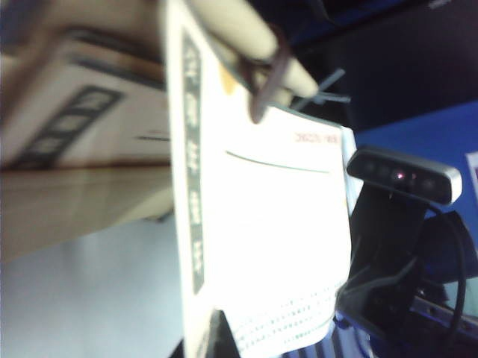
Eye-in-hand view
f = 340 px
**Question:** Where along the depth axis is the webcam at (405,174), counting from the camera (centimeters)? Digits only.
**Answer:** 24.1

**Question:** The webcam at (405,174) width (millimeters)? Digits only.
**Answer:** 28

